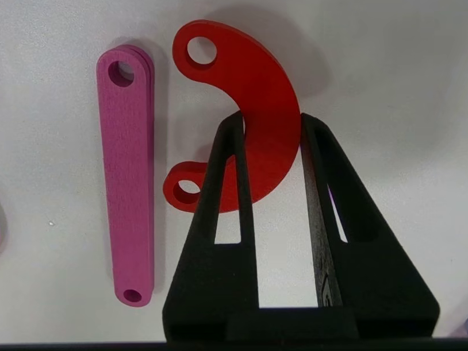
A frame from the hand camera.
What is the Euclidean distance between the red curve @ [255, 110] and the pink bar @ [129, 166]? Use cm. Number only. 5.7
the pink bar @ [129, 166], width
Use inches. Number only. 0.8
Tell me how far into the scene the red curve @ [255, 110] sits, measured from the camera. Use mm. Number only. 121
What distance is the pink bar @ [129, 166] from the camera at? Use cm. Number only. 14.4
